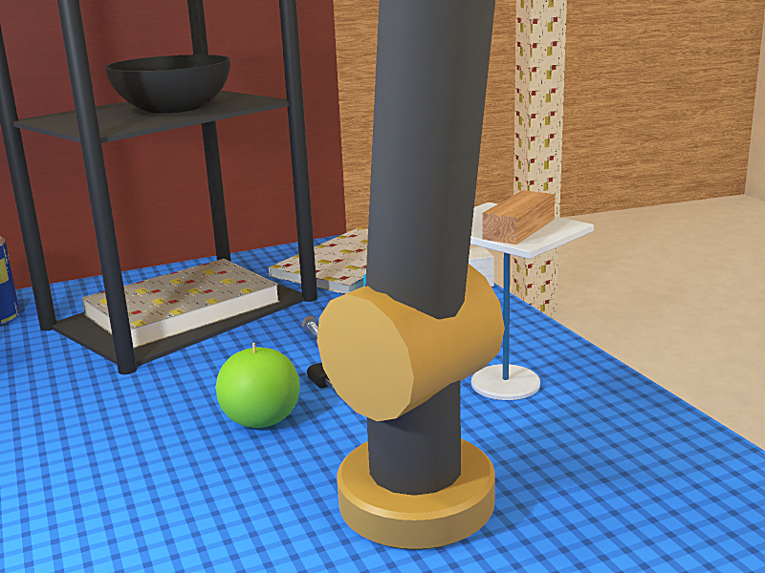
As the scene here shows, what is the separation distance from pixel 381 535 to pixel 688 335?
9.029 feet

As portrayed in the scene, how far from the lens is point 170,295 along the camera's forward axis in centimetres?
116.9

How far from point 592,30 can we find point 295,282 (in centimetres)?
348.0

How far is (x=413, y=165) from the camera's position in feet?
2.00

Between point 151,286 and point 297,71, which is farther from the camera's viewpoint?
point 151,286

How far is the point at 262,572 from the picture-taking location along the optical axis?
69.3cm

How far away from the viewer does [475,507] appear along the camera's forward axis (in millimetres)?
714

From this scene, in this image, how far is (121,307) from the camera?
1.00 m

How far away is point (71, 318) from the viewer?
3.860 feet

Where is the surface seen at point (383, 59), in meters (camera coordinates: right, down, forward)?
(0.001, -0.152, 0.597)

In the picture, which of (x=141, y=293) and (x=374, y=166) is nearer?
(x=374, y=166)

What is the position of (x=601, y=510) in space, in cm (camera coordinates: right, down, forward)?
(18.5, 18.9, 75.0)

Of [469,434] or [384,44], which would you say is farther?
[469,434]

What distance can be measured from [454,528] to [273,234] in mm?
1129

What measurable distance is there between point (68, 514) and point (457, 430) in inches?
13.69

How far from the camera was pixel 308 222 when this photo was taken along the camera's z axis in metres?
1.17

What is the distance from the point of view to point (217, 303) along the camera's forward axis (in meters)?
1.14
